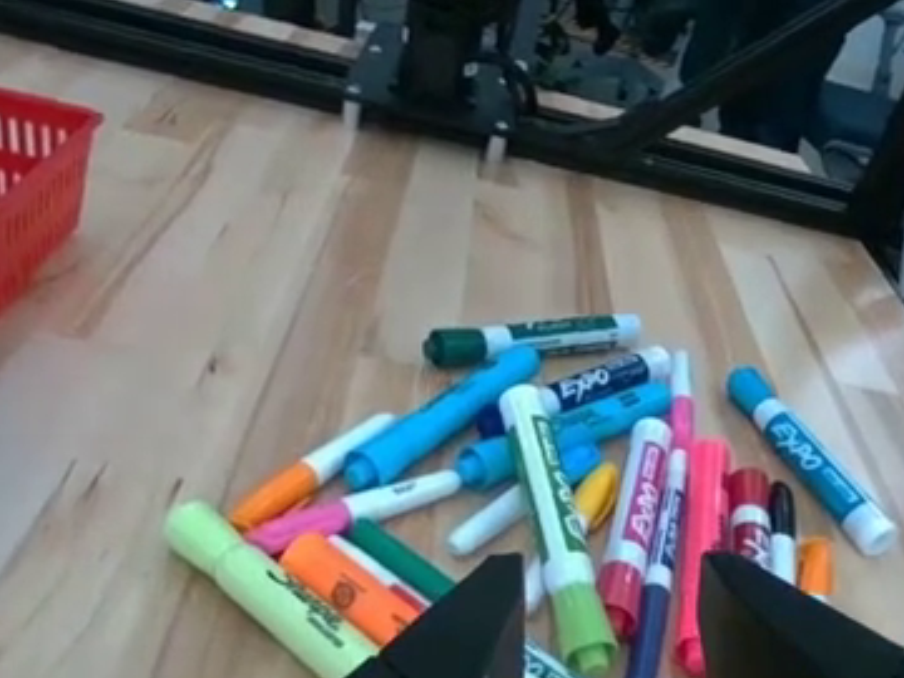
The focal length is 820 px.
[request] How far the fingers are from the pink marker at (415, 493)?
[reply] around 20.5cm
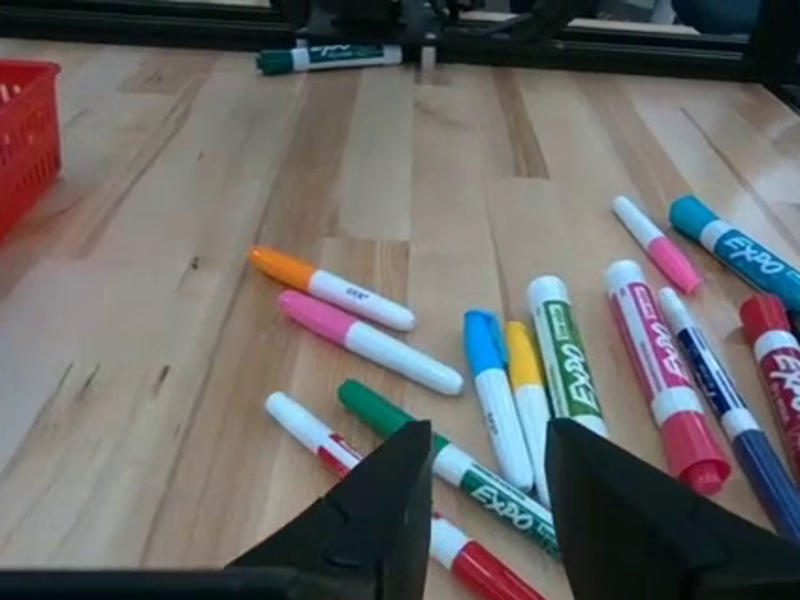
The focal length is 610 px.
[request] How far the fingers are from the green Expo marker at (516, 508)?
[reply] around 8.7cm
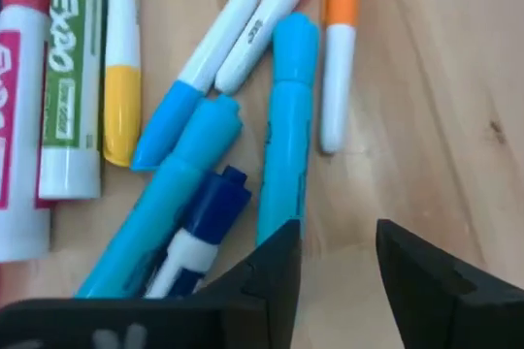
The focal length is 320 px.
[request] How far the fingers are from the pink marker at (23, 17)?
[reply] around 13.9cm
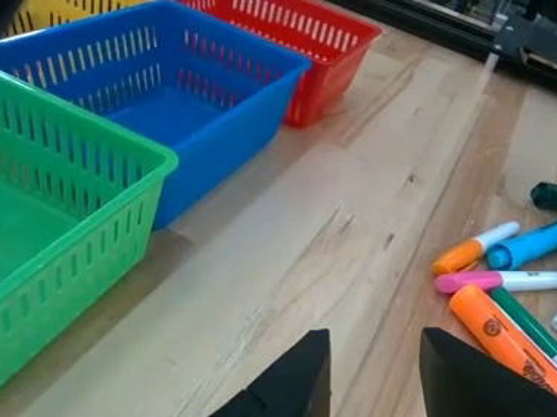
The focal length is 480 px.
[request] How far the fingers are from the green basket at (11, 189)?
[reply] around 21.3cm
